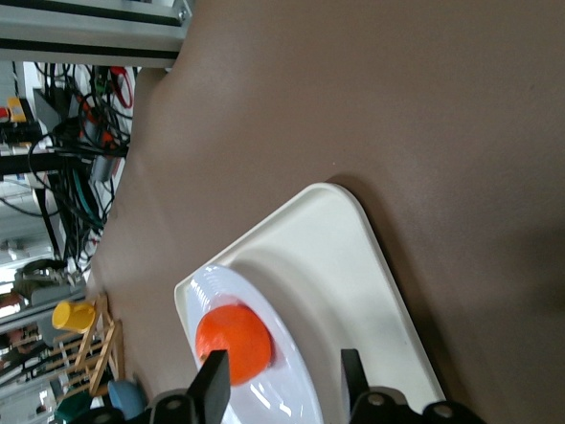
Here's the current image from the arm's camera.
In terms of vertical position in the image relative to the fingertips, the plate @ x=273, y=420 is further down.
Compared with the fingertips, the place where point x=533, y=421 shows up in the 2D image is lower.
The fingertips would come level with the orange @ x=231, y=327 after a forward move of 18 centimetres.
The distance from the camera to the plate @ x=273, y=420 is 40 centimetres.
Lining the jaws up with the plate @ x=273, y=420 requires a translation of 3 centimetres to the left and 17 centimetres down.
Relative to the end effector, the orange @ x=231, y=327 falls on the left.
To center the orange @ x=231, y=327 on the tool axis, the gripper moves 6 centimetres to the left and 5 centimetres down.
